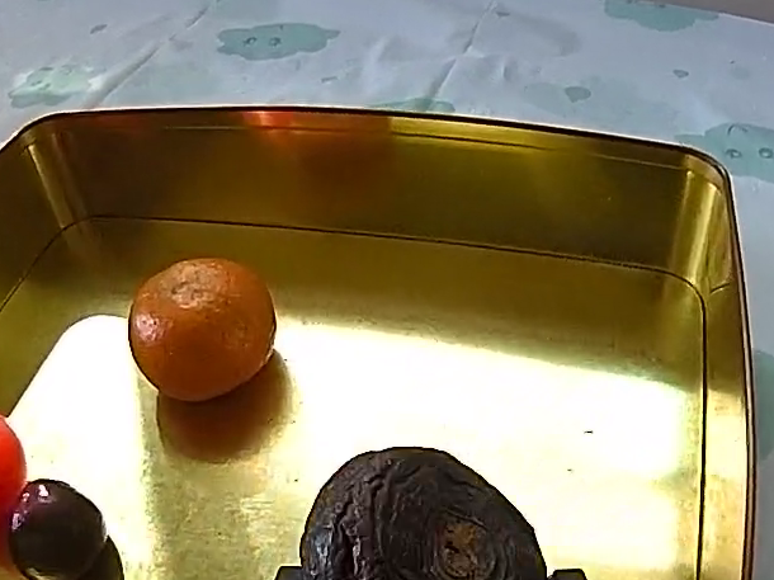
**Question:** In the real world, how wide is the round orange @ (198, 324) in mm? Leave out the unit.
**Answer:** 41

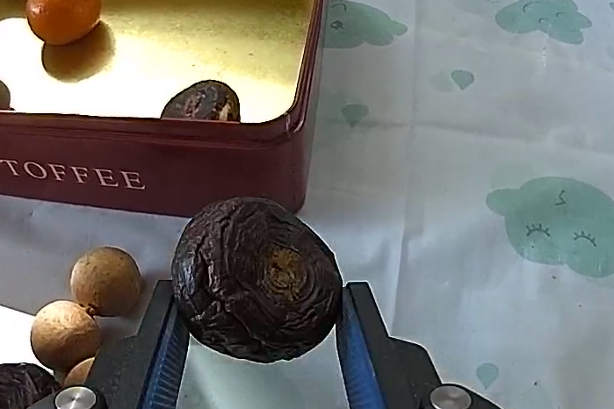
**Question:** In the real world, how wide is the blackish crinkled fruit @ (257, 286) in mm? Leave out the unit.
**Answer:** 37

